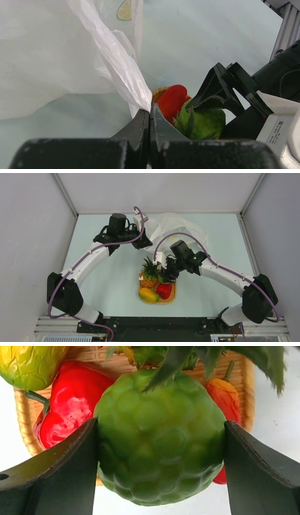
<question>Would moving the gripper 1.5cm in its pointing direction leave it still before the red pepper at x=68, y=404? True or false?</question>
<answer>true</answer>
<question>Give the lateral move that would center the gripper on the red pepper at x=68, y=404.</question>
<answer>left: 6.3cm</answer>
